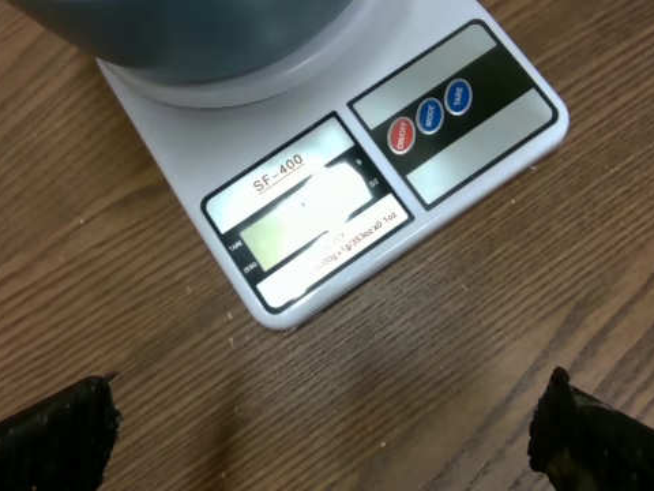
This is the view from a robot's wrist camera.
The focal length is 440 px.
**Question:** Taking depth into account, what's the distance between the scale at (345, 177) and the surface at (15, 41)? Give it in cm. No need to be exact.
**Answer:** ~21 cm

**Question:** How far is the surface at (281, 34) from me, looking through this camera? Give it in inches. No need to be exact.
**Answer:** ~6 in

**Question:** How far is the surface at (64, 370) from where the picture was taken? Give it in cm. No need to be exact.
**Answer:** ~19 cm

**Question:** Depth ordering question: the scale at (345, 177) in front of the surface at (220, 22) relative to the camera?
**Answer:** No

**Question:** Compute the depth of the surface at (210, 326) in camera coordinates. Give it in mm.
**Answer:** ~188 mm

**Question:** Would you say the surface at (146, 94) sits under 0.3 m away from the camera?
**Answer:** Yes

